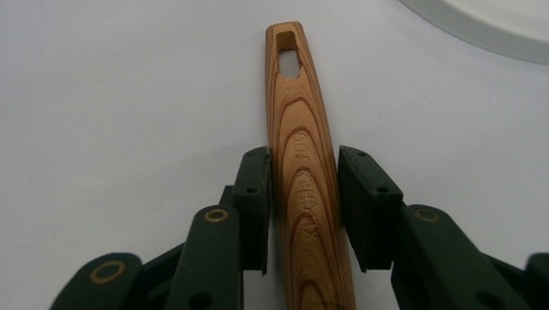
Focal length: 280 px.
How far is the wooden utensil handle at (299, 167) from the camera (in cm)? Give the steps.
Real size ≈ 2.0 cm
Edge pixels: (273, 171), (334, 164)
Apparent size = √((334 - 273)² + (171 - 164)²) = 61 px
Depth = focal length · real size / apparent size = 280 · 2.0 / 61 = 9.2 cm
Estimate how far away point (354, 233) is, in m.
0.08
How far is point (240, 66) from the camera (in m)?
0.12
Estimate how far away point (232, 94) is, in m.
0.12
